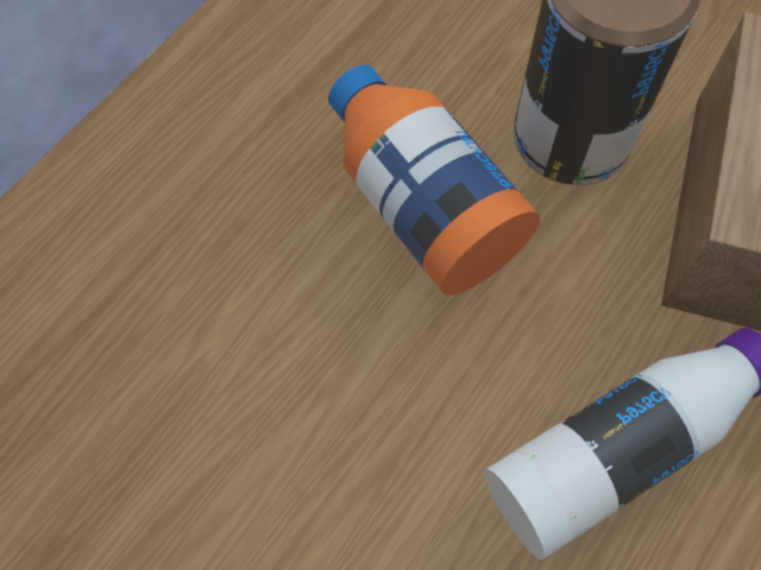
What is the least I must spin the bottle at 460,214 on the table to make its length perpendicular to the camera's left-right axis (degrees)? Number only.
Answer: 34
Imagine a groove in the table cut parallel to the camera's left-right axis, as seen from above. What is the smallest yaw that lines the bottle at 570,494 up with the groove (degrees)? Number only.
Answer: 31
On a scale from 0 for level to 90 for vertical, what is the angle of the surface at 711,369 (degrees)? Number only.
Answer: 23
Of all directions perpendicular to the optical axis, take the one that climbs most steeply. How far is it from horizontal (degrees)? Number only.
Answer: 24
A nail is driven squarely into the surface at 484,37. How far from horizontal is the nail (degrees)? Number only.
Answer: 90
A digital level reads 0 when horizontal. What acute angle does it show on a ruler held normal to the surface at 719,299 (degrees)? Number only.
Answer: 0
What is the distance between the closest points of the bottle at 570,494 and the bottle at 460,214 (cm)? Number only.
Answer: 8.3
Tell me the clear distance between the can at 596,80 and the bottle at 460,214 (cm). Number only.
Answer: 3.0
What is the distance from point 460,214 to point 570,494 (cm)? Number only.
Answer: 13.3
